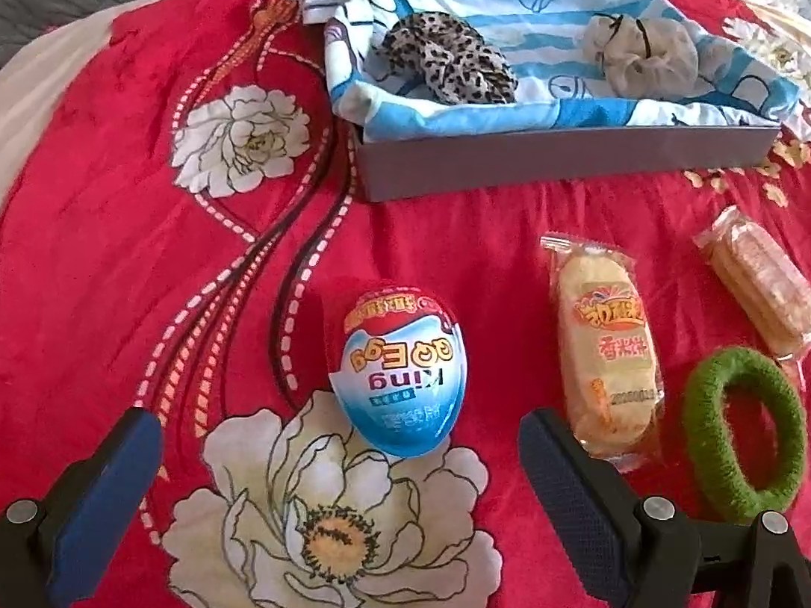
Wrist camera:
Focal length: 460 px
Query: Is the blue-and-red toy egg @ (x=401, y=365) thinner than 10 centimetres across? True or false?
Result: true
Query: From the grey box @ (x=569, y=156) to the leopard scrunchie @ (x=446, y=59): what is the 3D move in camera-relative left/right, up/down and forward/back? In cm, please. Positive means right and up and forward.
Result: -5.6, 6.3, 2.9
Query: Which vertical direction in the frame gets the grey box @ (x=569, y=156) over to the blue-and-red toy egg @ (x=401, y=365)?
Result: down
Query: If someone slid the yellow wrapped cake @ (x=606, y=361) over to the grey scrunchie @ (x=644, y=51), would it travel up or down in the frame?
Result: up
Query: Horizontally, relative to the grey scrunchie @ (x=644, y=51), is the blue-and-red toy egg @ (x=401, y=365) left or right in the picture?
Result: left
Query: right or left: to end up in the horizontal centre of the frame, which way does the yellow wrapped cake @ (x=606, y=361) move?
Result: left
